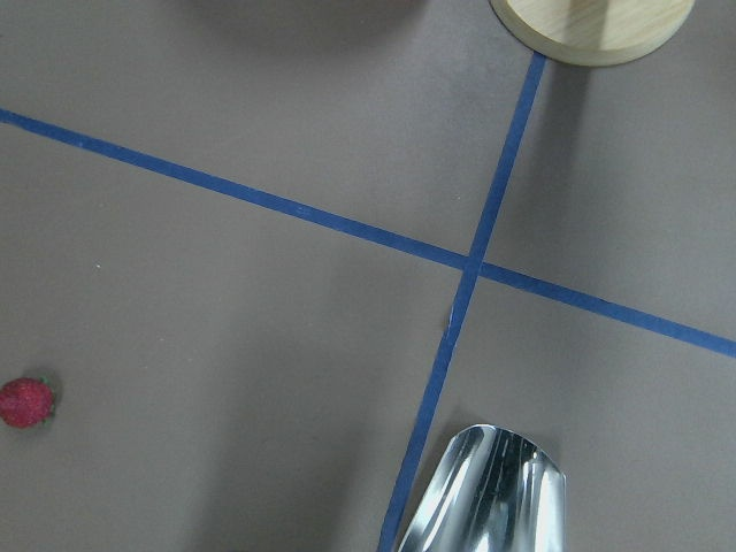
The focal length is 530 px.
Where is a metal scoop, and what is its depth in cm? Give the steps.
Position in the image: (488, 496)
Edges: (427, 488), (565, 488)
Size in the image = 565 − 427 = 138 px
Actual size ≈ 8.4 cm
Depth = focal length × actual size / size in the image = 530 × 8.4 / 138 = 32.3 cm
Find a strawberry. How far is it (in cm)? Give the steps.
Position in the image: (24, 403)
Edges: (28, 376), (28, 428)
Size in the image = 428 − 376 = 52 px
Actual size ≈ 3.2 cm
Depth = focal length × actual size / size in the image = 530 × 3.2 / 52 = 32.6 cm
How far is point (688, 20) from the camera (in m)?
0.373
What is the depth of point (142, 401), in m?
0.348
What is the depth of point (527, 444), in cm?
32.5
